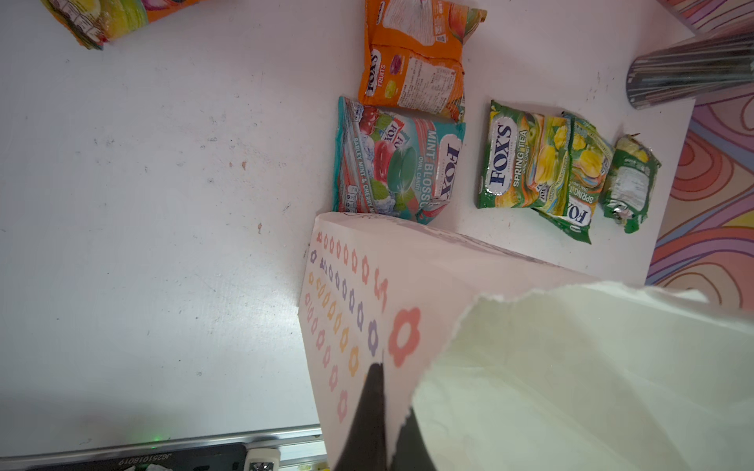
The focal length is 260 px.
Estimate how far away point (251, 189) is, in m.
0.282
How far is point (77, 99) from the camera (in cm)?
22.6
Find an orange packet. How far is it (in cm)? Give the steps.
Position in the image: (417, 33)
Edge pixels: (365, 45), (461, 63)
Apparent size = sqrt((461 - 365)^2 + (63 - 45)^2) = 98 px
Actual size: about 10.7 cm
Distance from the camera = focal length * actual size / apparent size = 260 * 10.7 / 98 = 28.4 cm
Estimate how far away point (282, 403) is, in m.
0.330
